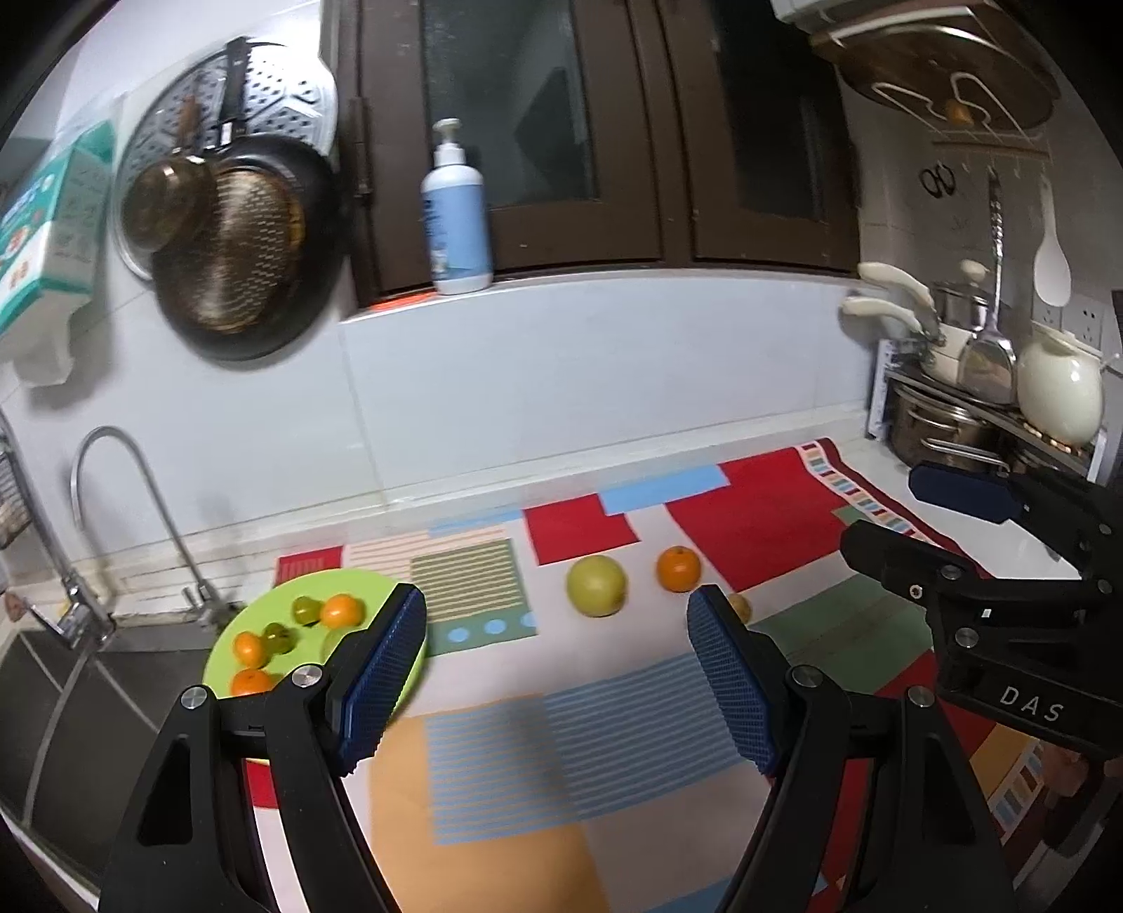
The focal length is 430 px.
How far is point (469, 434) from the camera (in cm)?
44.8
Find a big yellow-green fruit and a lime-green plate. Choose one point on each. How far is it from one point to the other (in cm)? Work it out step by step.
Big yellow-green fruit: at (594, 581), depth: about 32.6 cm
Lime-green plate: at (372, 588), depth: about 36.9 cm
Difference in the image plane: about 20.3 cm
Depth difference = 36.9 - 32.6 = 4.3 cm
Distance = sqrt(difference in the image plane^2 + depth difference^2) = sqrt(20.3^2 + 4.3^2) = 20.8 cm
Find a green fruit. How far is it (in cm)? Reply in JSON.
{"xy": [306, 609], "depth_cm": 33.4}
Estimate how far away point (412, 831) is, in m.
0.18
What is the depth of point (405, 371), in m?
0.40
